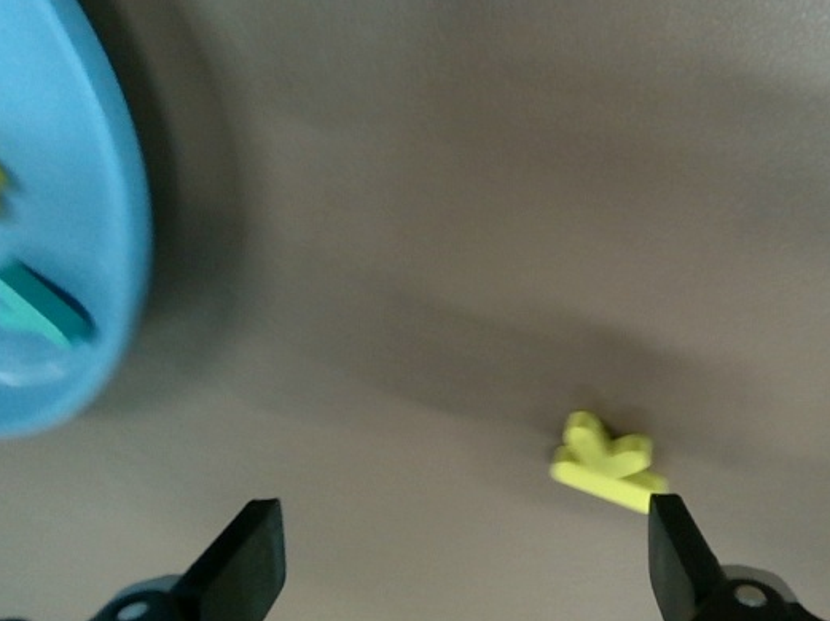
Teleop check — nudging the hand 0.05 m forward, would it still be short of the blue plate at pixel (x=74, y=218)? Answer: no
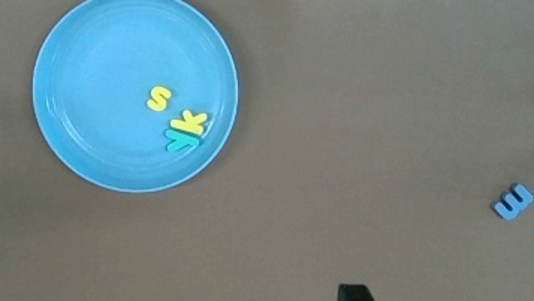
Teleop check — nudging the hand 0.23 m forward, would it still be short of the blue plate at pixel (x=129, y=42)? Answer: yes
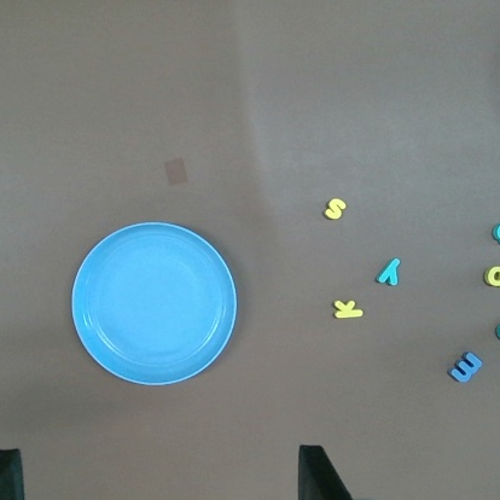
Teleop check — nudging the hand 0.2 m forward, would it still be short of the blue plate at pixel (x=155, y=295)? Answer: yes
